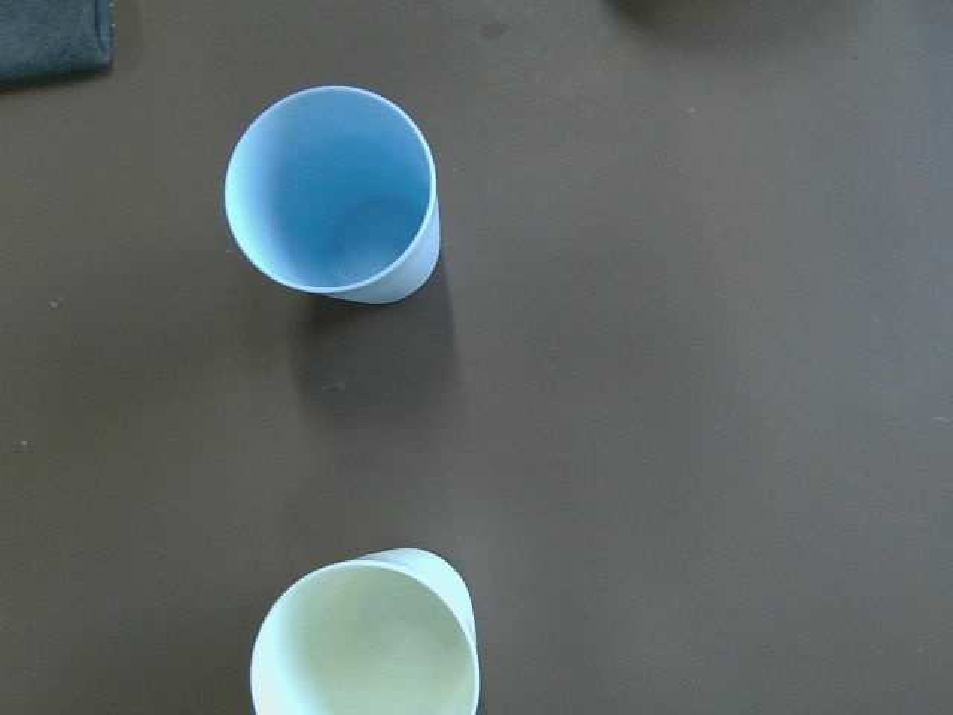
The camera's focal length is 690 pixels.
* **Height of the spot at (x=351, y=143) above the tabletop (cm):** 5.0
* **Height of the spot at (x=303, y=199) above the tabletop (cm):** 3.5
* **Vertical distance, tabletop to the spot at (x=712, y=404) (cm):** 0.0
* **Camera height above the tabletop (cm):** 31.6
